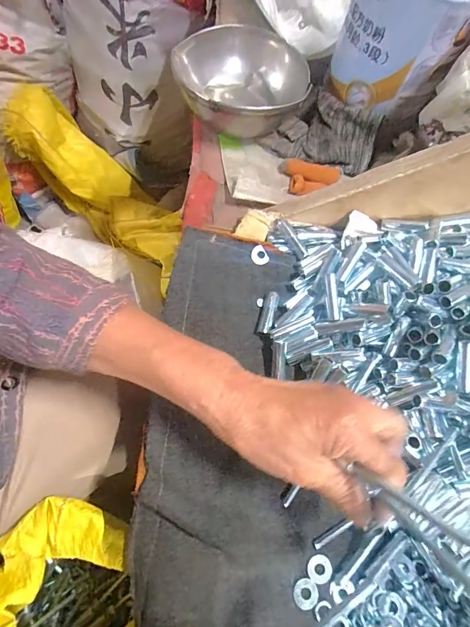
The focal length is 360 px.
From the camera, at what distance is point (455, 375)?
0.295 meters

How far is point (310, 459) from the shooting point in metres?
0.211

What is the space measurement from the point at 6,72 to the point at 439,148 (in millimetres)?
785

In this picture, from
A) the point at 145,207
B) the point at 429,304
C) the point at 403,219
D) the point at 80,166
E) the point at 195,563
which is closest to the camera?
the point at 195,563

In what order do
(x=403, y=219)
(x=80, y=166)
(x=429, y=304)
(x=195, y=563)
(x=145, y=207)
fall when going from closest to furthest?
(x=195, y=563), (x=429, y=304), (x=403, y=219), (x=145, y=207), (x=80, y=166)

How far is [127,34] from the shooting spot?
68.1 centimetres

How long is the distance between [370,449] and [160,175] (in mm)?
851

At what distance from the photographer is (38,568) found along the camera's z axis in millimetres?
350

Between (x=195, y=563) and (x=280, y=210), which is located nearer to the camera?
(x=195, y=563)

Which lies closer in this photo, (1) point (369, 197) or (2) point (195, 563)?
(2) point (195, 563)

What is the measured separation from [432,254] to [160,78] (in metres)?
0.690

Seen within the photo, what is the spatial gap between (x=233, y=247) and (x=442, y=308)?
7.56 inches

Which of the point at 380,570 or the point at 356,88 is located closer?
the point at 380,570

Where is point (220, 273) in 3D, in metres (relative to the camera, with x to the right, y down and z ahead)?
(-0.014, -0.038, 0.336)

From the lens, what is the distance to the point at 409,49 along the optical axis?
34.9 centimetres

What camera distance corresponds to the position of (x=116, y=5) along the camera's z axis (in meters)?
0.643

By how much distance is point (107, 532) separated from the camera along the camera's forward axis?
326mm

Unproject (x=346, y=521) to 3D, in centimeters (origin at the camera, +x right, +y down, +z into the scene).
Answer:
(8.8, 16.4, 28.3)

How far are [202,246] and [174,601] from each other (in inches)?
10.92

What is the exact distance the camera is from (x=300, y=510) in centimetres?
28.5

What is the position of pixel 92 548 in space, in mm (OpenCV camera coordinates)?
(-130, 214, 327)

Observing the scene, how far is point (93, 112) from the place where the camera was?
81.6cm

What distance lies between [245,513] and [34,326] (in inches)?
8.09
